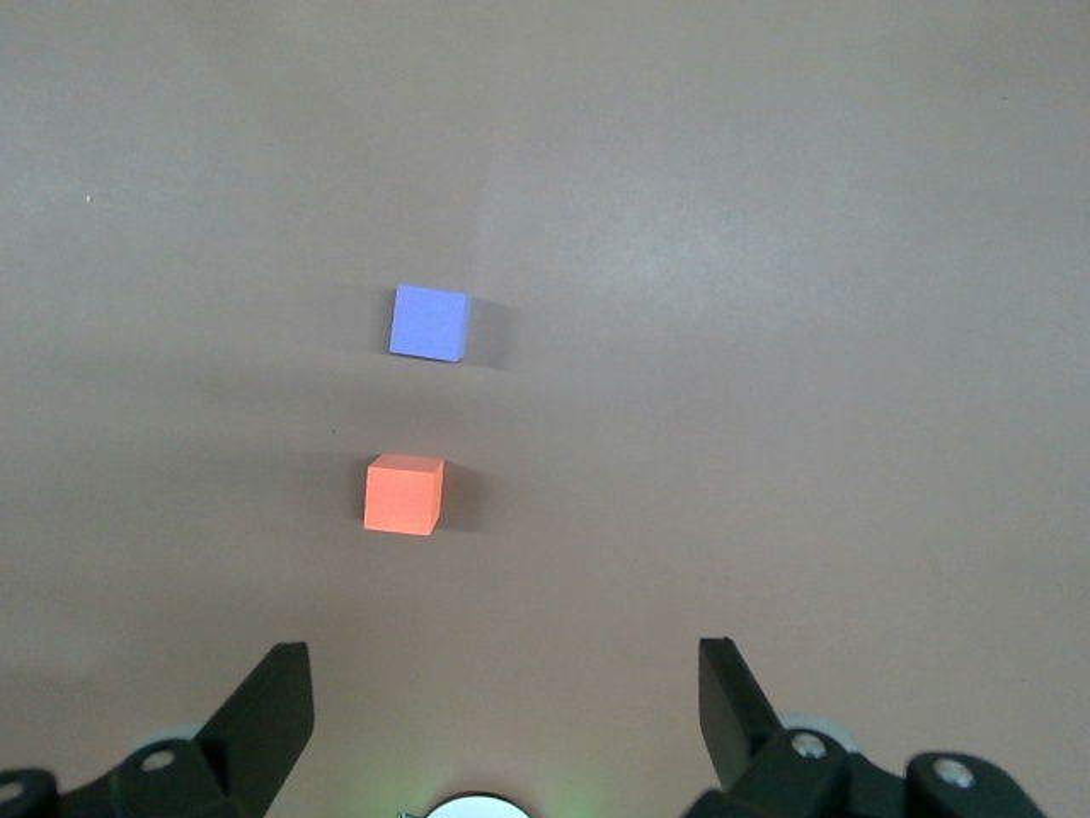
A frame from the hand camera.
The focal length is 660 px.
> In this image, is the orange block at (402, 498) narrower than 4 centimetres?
no
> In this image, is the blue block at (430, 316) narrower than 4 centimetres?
no
